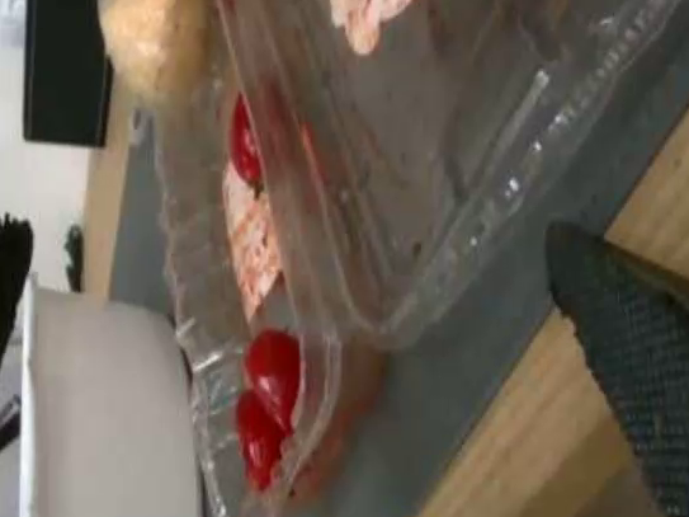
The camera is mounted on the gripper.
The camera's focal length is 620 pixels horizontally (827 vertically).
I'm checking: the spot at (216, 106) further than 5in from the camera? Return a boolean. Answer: true
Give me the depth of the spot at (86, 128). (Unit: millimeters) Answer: approximately 701mm
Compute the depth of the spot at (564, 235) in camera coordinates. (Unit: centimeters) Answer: approximately 12.9cm
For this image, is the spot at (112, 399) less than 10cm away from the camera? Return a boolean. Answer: false
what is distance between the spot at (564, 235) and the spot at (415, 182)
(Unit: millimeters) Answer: approximately 55mm
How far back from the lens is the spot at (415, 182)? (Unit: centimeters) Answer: approximately 17.7cm
